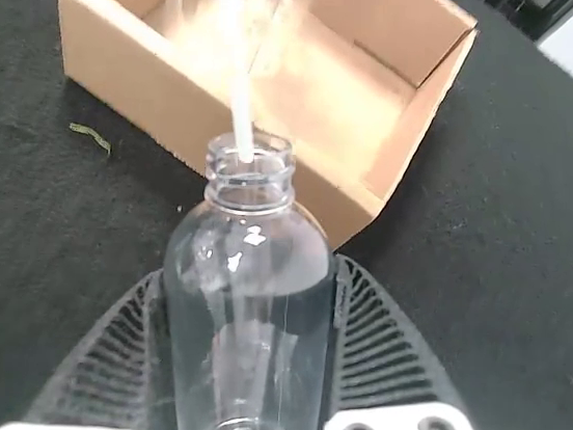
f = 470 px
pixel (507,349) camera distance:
24.0 centimetres.
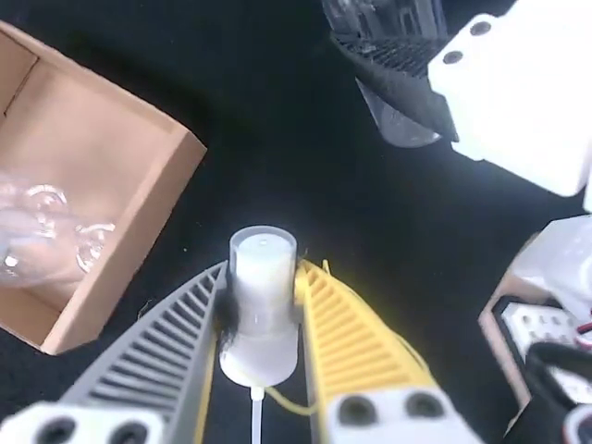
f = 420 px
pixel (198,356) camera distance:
9.5 centimetres.
